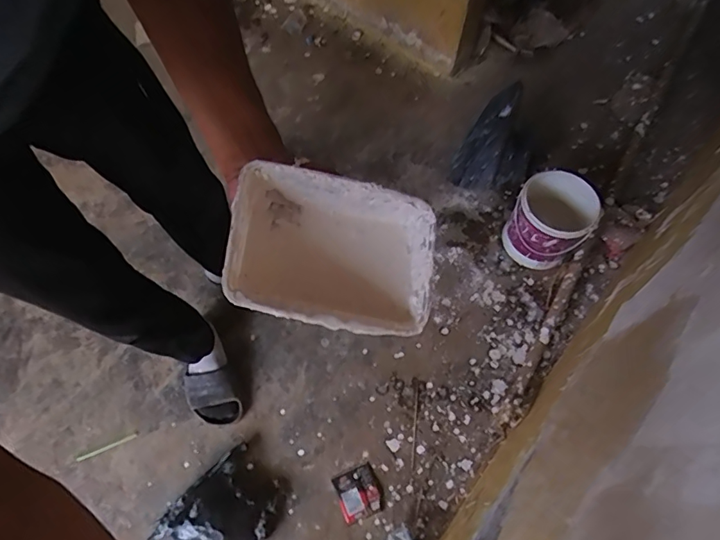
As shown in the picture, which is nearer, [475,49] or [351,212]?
[351,212]

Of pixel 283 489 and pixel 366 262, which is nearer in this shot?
pixel 366 262

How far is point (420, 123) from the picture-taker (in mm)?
1379

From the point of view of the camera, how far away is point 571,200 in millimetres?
1110

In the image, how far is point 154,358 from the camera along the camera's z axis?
1085mm

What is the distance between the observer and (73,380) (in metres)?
1.081

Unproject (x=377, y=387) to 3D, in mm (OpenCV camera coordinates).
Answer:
(40, 267, 1077)

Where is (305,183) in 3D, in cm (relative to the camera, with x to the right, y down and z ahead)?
(-4.7, -7.4, 40.3)

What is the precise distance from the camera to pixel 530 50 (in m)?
1.483

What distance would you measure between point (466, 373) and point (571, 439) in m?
0.453

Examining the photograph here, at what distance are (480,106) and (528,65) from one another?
0.259 m

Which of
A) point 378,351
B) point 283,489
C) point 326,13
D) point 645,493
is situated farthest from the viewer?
point 326,13

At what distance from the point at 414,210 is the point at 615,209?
3.451ft

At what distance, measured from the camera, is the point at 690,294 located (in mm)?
602

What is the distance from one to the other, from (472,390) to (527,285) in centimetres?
30.4

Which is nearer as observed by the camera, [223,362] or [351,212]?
[351,212]

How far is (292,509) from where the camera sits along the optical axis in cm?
96.8

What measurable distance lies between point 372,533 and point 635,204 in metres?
1.041

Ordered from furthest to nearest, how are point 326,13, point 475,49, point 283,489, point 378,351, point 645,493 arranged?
point 326,13, point 475,49, point 378,351, point 283,489, point 645,493

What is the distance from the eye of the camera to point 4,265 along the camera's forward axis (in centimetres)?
56.3

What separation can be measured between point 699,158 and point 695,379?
99.2 centimetres

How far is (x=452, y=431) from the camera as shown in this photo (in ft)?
3.403

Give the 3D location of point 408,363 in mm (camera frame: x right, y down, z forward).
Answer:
(113, 218, 1103)
